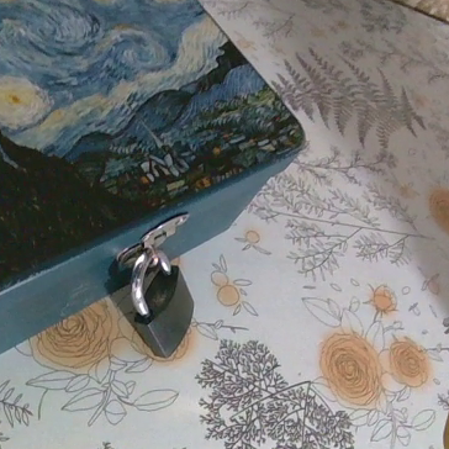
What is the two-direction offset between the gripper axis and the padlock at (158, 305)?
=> 0.018 m to the left, 0.037 m down.
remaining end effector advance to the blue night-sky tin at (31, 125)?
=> 0.094 m.
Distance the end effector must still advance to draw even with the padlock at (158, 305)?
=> 0.101 m.
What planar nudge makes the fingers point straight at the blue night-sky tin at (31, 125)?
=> 0.057 m to the left, 0.039 m up.
